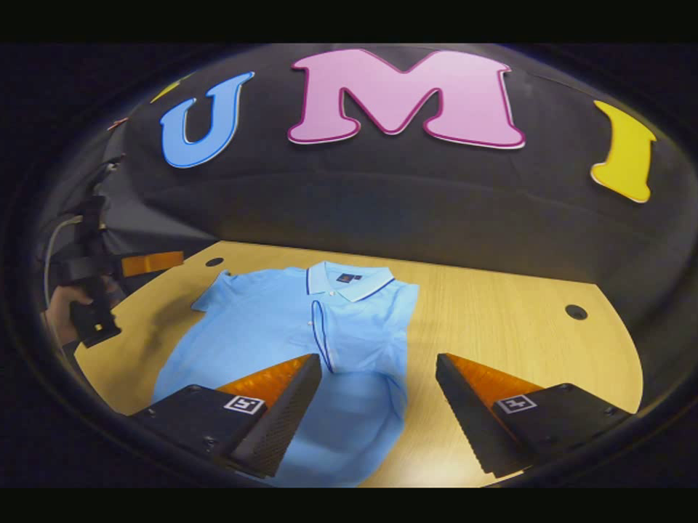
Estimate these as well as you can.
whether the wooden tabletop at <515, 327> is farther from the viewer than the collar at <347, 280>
no
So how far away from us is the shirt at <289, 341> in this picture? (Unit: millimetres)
roughly 303 millimetres
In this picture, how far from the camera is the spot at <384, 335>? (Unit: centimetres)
roughly 30.6 centimetres
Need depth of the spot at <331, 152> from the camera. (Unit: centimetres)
roughly 36.1 centimetres
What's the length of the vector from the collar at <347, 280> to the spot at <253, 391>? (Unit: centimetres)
roughly 36.7 centimetres
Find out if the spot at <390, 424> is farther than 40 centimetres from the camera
no
